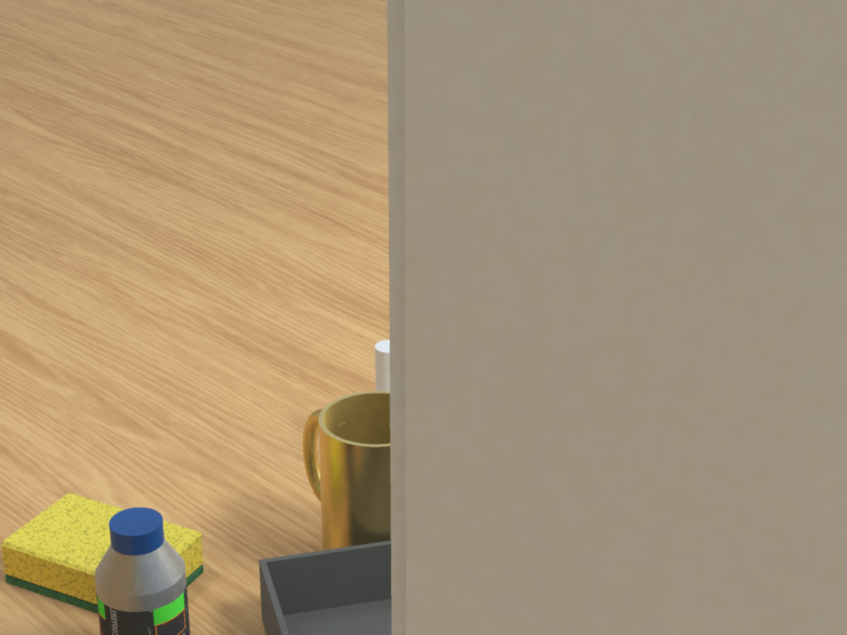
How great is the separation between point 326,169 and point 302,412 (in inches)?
21.70

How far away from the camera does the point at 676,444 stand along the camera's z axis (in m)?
0.476

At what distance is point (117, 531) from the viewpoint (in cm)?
89.0

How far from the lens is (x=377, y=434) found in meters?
1.048

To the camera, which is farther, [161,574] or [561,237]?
[161,574]

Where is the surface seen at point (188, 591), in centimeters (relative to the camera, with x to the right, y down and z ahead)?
(-15.0, 17.5, 102.2)

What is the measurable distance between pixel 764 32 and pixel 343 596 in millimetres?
647

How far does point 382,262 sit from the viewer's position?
1507 mm

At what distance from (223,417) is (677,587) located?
2.528 feet

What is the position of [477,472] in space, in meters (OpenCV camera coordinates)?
(0.017, 0.048, 0.500)

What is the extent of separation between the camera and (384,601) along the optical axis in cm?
100.7

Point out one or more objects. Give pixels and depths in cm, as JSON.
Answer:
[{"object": "bottle", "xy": [141, 579], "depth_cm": 89.1}]

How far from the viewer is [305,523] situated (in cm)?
109.4

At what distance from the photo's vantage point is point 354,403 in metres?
1.033

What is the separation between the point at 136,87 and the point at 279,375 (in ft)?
2.725

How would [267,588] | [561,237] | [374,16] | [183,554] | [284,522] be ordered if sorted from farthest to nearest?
1. [374,16]
2. [284,522]
3. [183,554]
4. [267,588]
5. [561,237]

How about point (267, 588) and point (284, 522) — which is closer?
point (267, 588)

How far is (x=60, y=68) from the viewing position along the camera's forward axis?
6.852 ft
